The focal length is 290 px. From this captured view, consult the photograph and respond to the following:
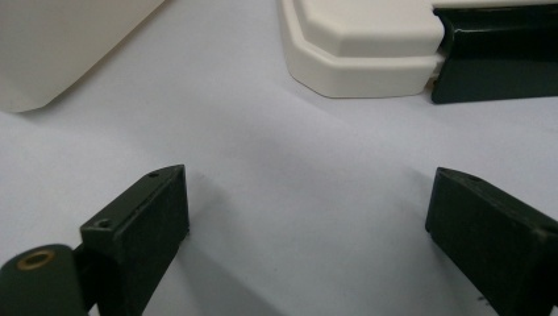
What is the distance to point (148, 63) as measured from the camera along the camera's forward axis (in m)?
0.137

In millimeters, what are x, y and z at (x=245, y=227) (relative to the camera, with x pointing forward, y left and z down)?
(100, 12, 24)

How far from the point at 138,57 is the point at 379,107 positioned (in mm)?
116

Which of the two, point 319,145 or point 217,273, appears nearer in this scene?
point 217,273

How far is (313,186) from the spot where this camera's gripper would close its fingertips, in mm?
8

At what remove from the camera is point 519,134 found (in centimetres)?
11.6

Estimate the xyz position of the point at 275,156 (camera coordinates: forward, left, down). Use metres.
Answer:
(0.113, 0.001, -0.001)

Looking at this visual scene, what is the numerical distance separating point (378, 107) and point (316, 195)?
1.95 inches

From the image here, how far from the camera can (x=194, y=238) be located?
0.099 metres

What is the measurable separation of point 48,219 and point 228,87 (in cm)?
8.5

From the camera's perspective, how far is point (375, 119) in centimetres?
12.1

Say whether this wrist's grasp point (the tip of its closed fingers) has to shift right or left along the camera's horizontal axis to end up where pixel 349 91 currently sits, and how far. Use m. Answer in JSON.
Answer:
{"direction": "right", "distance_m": 0.021}

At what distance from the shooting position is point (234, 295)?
9.0cm

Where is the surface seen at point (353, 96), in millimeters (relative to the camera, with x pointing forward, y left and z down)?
(124, -32, -26)

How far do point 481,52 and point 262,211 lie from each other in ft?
0.340

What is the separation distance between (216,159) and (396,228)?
71 millimetres

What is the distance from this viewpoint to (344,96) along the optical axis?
124 mm

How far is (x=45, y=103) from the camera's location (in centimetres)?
11.6

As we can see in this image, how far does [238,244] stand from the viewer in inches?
3.85

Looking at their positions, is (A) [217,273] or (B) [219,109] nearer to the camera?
(A) [217,273]

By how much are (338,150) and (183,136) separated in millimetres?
63

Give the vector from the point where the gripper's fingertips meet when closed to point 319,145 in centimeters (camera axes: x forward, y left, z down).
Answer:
(0.3, -0.7, -1.1)

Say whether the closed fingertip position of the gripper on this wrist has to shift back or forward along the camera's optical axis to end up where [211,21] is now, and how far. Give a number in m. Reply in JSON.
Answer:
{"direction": "forward", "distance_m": 0.038}

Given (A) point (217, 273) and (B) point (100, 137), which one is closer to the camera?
(A) point (217, 273)

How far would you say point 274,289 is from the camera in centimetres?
9.1
